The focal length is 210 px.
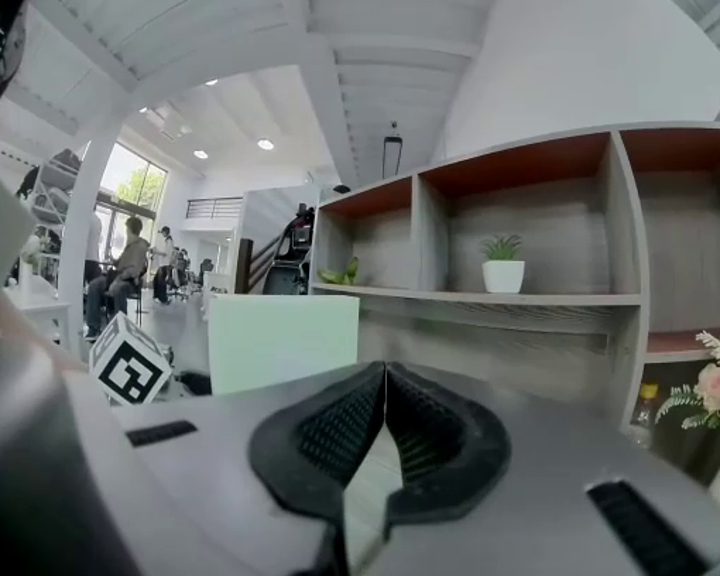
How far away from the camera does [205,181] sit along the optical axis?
17.826 feet

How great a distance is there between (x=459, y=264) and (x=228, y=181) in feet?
23.706

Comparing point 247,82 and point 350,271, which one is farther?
point 247,82

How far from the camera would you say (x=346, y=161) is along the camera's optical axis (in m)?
2.689

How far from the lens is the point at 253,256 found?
327.3cm

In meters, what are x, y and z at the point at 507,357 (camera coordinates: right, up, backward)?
(0.261, -0.135, -0.326)

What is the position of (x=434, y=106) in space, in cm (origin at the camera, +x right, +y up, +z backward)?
(70.4, 181.7, -159.3)

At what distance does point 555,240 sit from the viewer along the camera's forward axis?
26.6 cm

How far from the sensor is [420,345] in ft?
1.517

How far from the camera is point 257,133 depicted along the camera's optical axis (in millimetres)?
3694

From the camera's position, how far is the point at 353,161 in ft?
9.145

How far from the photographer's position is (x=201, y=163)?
4736mm

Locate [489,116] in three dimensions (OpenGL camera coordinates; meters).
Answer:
(0.756, 1.022, -0.882)

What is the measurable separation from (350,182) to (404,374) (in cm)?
367.7

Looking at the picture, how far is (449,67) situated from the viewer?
110.0 centimetres

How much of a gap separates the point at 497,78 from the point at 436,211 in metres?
1.236

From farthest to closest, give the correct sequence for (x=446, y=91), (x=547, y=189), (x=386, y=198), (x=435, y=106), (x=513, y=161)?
(x=435, y=106), (x=446, y=91), (x=386, y=198), (x=547, y=189), (x=513, y=161)

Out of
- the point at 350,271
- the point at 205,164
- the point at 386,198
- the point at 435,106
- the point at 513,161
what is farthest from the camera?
the point at 205,164

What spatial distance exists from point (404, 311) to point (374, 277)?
0.445 ft

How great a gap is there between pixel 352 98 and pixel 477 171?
217.4 centimetres

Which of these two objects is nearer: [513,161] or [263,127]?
[513,161]

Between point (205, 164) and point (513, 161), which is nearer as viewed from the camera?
point (513, 161)

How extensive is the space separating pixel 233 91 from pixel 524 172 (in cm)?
452.3
